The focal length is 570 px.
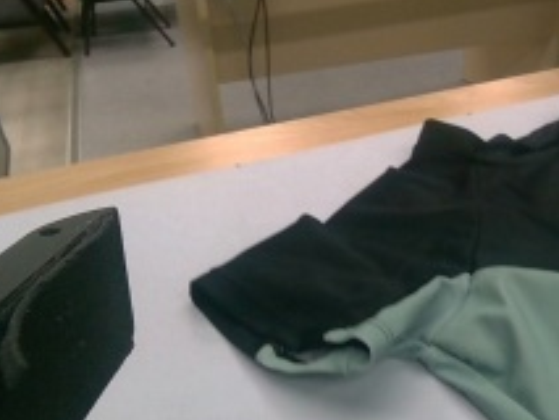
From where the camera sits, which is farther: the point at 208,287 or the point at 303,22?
the point at 303,22

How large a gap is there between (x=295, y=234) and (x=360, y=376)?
0.307 ft

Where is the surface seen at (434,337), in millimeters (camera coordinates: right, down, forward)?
(68, 56, 243)

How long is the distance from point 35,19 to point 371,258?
3.239m

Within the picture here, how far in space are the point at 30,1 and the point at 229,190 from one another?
304.3cm

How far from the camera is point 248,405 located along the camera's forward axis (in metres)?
0.238

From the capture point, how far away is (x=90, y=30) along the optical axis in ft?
11.073

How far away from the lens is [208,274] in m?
0.290

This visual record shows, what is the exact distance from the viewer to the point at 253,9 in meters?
1.534

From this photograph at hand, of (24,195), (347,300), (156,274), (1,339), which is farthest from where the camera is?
(24,195)

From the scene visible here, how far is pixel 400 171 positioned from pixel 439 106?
0.199m

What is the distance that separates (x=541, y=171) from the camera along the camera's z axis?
0.355m

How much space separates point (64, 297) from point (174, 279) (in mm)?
242

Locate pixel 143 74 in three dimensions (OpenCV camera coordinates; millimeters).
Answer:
(-640, -645, 2816)

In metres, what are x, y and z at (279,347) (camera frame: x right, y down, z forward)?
(0.001, 0.062, 0.256)

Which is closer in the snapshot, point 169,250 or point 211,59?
point 169,250

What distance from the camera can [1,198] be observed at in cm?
44.6

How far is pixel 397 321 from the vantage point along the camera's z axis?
22.8cm

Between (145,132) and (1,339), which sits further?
(145,132)

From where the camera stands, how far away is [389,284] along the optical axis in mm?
284

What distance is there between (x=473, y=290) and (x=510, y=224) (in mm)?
71

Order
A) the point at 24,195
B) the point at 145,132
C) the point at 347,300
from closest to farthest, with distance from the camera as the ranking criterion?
the point at 347,300
the point at 24,195
the point at 145,132

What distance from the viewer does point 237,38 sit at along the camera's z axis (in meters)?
1.560
